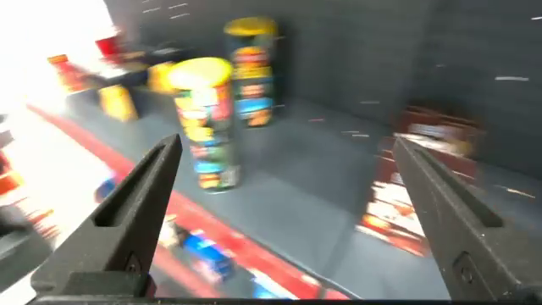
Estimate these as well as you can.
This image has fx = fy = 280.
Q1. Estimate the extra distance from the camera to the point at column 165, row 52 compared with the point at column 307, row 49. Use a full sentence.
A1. From the camera, the point at column 165, row 52 is more distant than the point at column 307, row 49 by 147 millimetres.

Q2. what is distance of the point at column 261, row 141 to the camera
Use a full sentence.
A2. The z-distance from the camera to the point at column 261, row 141 is 532 millimetres.

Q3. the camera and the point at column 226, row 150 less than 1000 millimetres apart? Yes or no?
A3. yes

